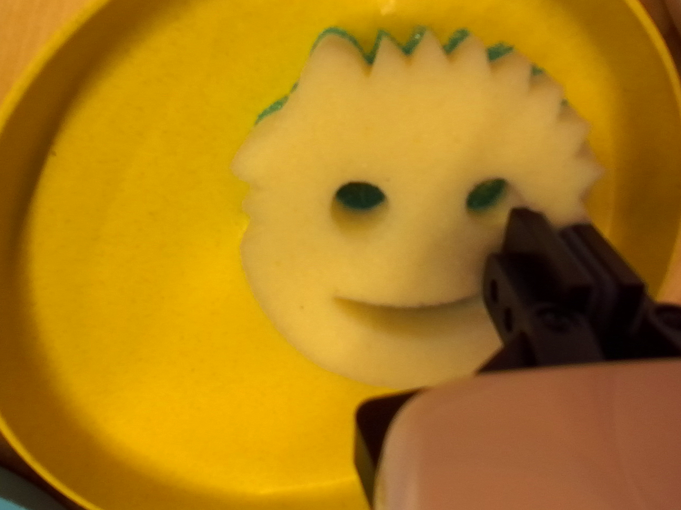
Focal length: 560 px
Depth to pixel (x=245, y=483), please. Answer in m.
0.246 meters

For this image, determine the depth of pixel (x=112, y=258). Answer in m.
0.178 meters

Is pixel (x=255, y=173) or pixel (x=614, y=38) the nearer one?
pixel (x=255, y=173)

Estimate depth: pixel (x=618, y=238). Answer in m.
0.231 meters

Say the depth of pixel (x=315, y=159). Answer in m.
0.138 meters

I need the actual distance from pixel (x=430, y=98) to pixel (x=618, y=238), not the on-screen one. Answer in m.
0.136 meters

